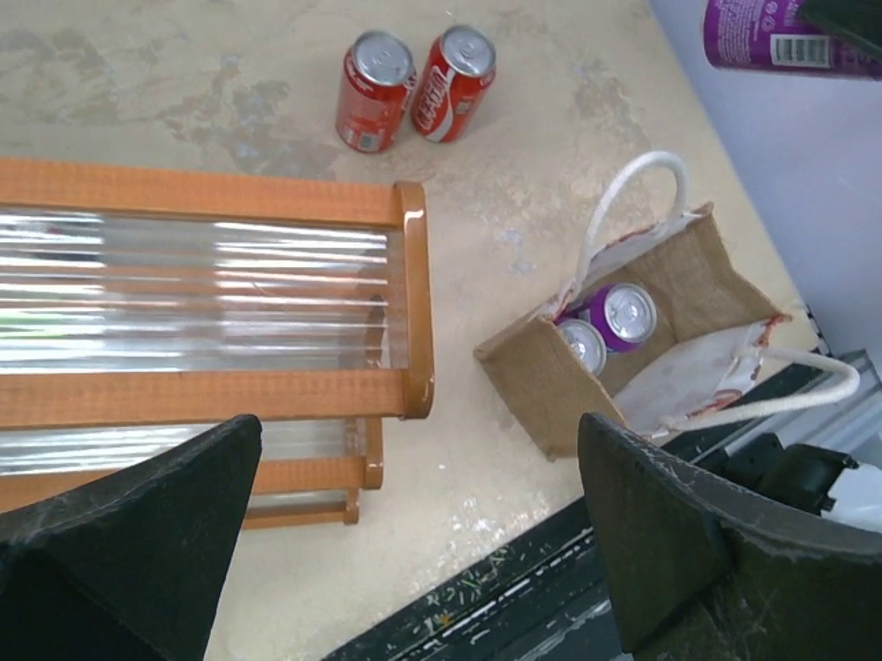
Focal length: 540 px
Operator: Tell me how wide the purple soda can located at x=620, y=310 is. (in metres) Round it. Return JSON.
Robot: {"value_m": 0.06}
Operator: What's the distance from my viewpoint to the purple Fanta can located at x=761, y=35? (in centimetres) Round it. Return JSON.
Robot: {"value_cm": 29}
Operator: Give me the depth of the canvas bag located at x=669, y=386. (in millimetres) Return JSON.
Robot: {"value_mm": 535}
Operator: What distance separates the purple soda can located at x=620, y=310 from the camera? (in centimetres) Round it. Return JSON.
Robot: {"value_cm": 48}
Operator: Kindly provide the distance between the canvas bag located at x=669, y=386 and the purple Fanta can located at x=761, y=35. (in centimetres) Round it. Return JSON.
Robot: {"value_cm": 33}
